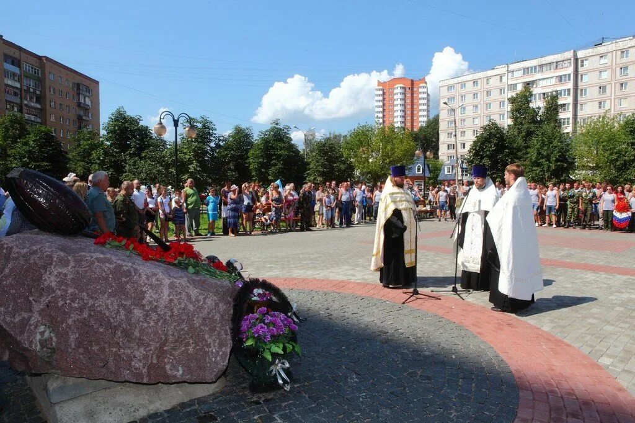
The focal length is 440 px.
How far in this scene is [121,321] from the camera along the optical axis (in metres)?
3.30

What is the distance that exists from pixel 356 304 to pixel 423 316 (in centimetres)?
104

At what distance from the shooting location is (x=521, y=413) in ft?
11.6

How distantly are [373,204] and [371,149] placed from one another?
46894mm

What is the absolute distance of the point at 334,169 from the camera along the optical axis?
56844 millimetres

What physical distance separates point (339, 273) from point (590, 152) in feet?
149

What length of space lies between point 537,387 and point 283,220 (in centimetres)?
1691

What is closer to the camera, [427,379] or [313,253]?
[427,379]

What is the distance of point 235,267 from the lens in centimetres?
465

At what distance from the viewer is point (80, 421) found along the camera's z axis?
3.36 m

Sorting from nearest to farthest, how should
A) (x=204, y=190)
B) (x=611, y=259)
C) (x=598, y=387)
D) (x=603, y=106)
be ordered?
(x=598, y=387), (x=611, y=259), (x=204, y=190), (x=603, y=106)

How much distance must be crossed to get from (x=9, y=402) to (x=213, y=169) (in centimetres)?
3288

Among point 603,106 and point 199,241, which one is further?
point 603,106

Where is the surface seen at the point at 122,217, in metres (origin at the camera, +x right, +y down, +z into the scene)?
(-3.73, 0.11, 8.52)

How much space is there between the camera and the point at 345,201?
21141mm

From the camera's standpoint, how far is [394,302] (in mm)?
6867

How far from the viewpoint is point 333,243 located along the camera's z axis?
1439 centimetres

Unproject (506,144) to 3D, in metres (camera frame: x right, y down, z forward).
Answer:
(18.46, -6.56, 43.34)

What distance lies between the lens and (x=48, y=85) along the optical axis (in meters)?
78.4

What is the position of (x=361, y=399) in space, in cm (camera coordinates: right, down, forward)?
(37, 157, 373)

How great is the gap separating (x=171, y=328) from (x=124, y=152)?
52102mm

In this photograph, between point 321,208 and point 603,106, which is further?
point 603,106

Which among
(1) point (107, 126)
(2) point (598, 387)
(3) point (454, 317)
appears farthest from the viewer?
(1) point (107, 126)
